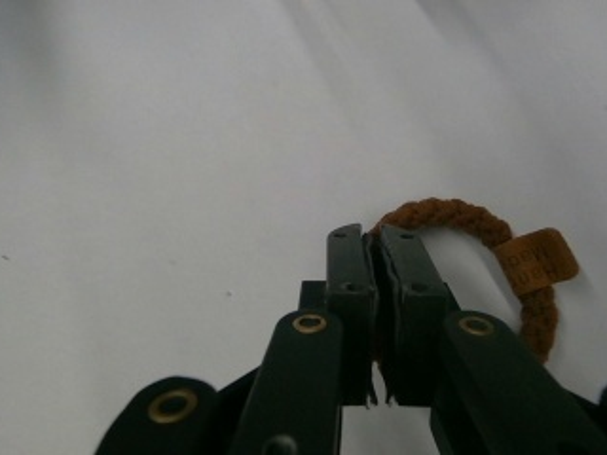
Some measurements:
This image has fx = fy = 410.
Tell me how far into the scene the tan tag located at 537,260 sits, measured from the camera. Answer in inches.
Around 3.5 in.
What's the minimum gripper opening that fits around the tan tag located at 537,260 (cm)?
Roughly 1.5 cm.
